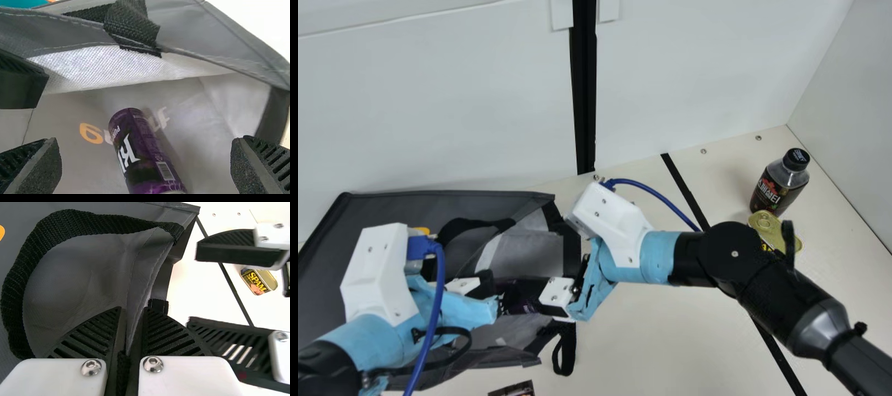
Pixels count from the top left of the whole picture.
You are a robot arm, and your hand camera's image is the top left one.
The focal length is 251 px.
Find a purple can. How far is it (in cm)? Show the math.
Position in the image: (148, 166)
Edge pixels: (124, 177), (166, 156)
Apparent size = √((166 - 124)² + (177 - 156)²) = 47 px
Physical size ≈ 5.2 cm
Distance = focal length · physical size / apparent size = 251 · 5.2 / 47 = 27.8 cm
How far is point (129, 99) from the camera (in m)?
0.392
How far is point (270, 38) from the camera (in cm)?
36.3
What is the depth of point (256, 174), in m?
0.086
